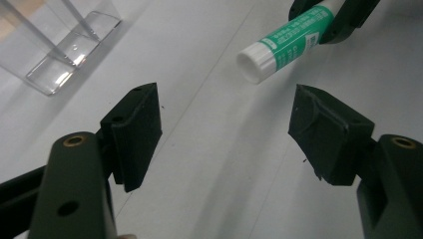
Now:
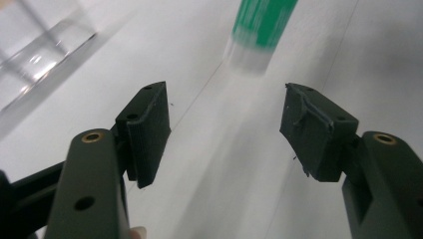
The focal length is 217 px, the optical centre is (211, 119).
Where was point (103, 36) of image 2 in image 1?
[127, 22]
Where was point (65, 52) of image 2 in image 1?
[98, 38]
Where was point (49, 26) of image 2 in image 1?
[82, 16]
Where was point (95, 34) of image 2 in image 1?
[120, 21]
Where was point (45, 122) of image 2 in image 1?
[89, 97]
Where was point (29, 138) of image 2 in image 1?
[79, 110]
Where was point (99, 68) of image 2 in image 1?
[127, 50]
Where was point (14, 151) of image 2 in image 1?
[69, 120]
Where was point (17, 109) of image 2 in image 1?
[67, 87]
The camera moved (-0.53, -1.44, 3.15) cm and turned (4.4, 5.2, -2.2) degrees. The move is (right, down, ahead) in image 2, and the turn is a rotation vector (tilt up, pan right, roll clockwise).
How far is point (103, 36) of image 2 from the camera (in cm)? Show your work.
Same point in image 1: (127, 22)
Lens distortion: small
Corrected for the turn = (127, 22) rotated by (-4.4, -5.2, 2.2) degrees = (110, 35)
Shift in x = 110 - 103 = 7 px, too small to triangulate
Depth by eye ≈ 23.5 cm
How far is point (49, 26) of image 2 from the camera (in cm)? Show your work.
Same point in image 1: (82, 16)
Lens distortion: small
Corrected for the turn = (82, 16) rotated by (-4.4, -5.2, 2.2) degrees = (63, 25)
Shift in x = 63 - 49 = 14 px
Pixels from centre = 63 - 211 = -148 px
Depth = (focal length * move right - pixels from centre * move ahead) / shift = (217 * (-0.53) - (-148) * 3.15) / 14 = (-115.01 - (-466.2)) / 14 = 351.19 / 14 = 25.1 cm
